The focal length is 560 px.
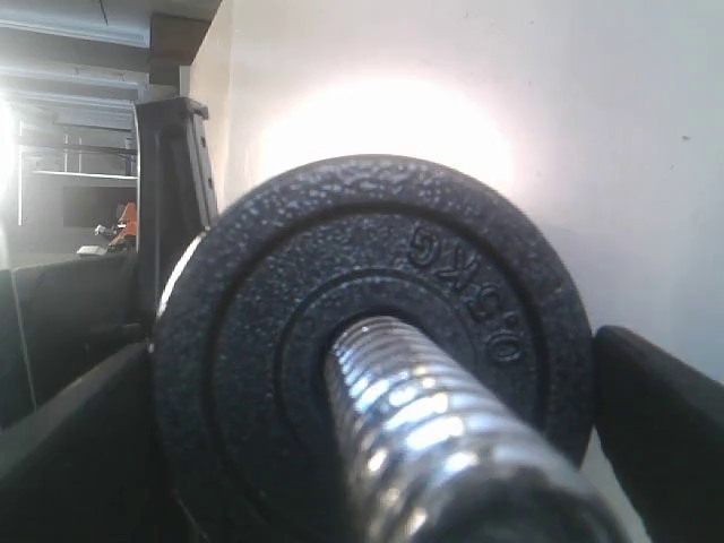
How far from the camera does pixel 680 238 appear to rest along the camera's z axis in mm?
145

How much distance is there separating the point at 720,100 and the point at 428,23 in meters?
0.180

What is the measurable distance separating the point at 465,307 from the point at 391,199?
2.3cm

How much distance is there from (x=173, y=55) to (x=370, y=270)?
11.657 ft

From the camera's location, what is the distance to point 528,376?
4.00 inches

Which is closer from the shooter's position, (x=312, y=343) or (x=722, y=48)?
(x=312, y=343)

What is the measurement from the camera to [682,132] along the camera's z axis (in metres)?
0.148

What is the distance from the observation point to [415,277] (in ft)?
0.324

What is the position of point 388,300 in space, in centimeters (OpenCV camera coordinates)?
(0.5, 0.9, 9.8)

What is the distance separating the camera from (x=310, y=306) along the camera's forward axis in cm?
9.7

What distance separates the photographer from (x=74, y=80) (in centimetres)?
359.5

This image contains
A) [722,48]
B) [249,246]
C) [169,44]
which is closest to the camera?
[249,246]

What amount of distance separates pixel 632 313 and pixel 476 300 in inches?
3.04

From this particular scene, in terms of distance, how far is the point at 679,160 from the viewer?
0.485 feet

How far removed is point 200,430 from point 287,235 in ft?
0.119

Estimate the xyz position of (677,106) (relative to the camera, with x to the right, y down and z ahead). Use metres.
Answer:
(0.084, -0.039, 0.150)

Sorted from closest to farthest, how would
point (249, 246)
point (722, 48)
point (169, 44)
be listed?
point (249, 246) < point (722, 48) < point (169, 44)

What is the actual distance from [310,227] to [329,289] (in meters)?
0.011

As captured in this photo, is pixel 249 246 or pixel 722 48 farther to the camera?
pixel 722 48

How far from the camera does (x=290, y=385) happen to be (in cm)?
9.7

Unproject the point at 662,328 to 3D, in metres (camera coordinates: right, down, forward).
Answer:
(0.078, 0.020, 0.146)

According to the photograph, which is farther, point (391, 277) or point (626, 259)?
point (626, 259)

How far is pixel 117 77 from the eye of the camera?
3635 millimetres
